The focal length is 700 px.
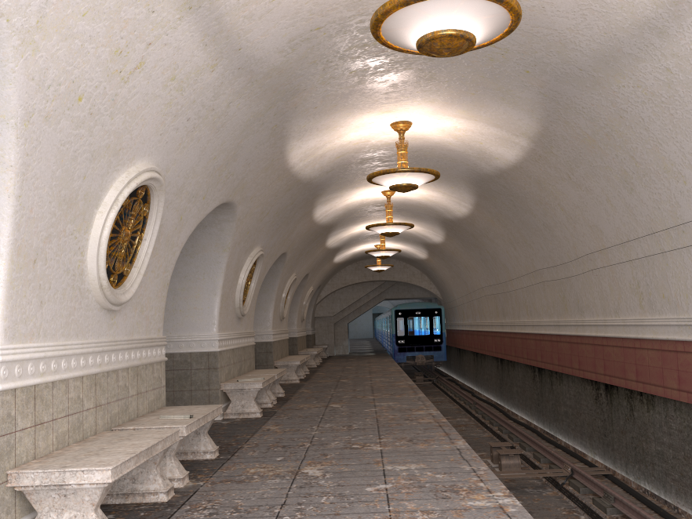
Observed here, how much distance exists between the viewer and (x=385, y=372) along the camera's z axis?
1817cm

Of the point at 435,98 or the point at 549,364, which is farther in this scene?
the point at 549,364

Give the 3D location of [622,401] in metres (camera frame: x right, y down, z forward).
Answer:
(3.88, 1.98, 9.60)

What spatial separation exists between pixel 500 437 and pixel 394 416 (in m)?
5.15

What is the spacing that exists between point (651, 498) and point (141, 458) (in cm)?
670

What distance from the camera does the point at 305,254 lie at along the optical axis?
687 inches

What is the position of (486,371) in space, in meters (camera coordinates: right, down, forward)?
(4.16, 3.32, 20.48)

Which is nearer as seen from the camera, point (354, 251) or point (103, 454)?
point (103, 454)

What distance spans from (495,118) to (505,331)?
29.5 feet

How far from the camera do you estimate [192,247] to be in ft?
32.1

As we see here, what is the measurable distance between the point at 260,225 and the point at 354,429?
3826 millimetres

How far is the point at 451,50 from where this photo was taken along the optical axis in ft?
15.1

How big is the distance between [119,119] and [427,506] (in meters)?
3.43

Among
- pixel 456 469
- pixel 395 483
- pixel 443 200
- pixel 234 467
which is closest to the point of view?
pixel 395 483

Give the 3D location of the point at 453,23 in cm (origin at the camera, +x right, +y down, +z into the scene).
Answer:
(68, -150, 443)

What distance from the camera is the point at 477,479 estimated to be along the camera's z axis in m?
5.51

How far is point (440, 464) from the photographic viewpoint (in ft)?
20.2

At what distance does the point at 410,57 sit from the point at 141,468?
4.70m

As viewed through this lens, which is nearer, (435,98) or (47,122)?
(47,122)

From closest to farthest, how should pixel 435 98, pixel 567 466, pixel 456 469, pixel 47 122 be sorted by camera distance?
1. pixel 47 122
2. pixel 456 469
3. pixel 435 98
4. pixel 567 466

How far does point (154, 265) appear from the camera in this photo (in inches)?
268

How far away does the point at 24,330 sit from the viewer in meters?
4.35

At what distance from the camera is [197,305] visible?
10060 mm
